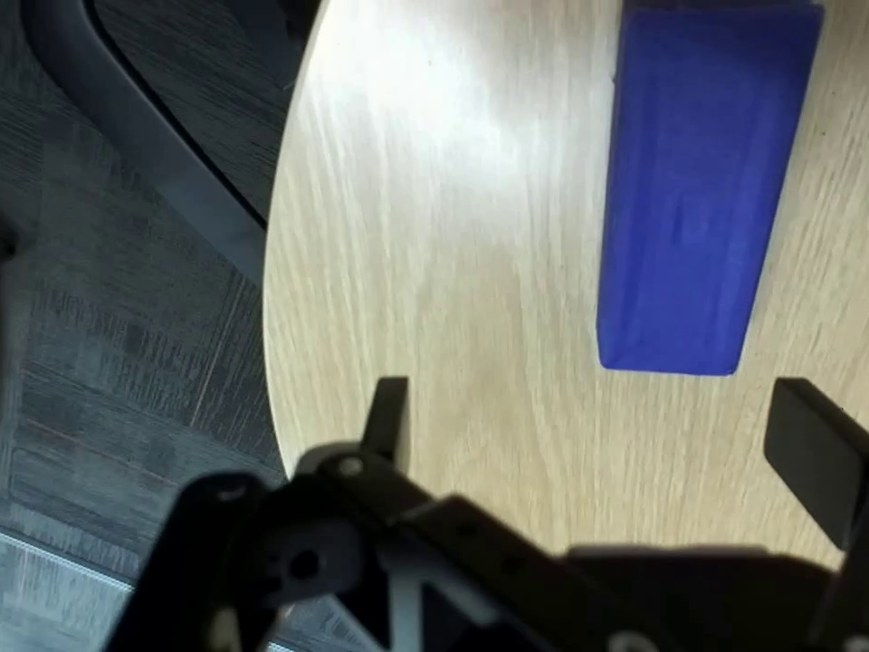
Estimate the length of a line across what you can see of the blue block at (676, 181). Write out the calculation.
True size ≈ 5.3 cm
Endpoints: (609, 175), (780, 192)
Size in the image = √((780 - 609)² + (192 - 175)²) = 172 px
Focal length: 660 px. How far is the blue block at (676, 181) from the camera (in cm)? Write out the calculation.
Depth = focal length × true size / size in the image = 660 × 5.3 / 172 = 20.3 cm
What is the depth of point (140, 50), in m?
0.99
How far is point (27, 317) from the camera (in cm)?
134.1
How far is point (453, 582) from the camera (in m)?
0.08
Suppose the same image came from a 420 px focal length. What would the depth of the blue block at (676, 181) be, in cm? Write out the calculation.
Depth = focal length × true size / size in the image = 420 × 5.3 / 172 = 12.9 cm
